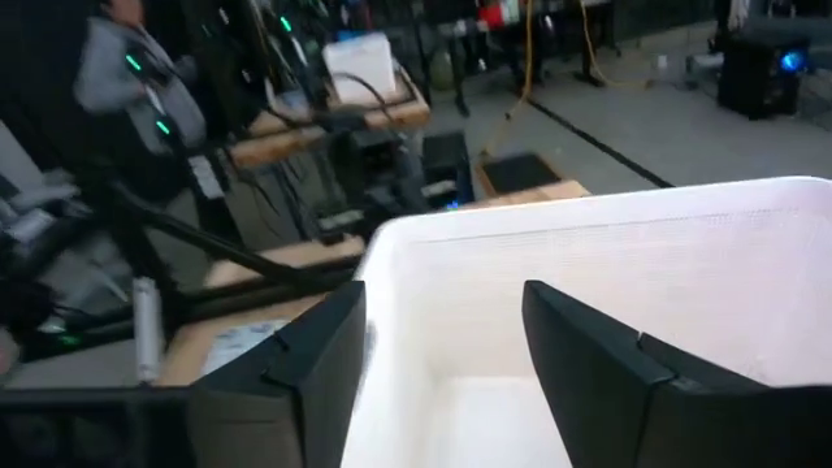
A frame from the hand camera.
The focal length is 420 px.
[request] Where in the image do you see the bin, and how far from the camera (in inches)? Return JSON.
[reply] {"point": [650, 247], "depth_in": 14.9}
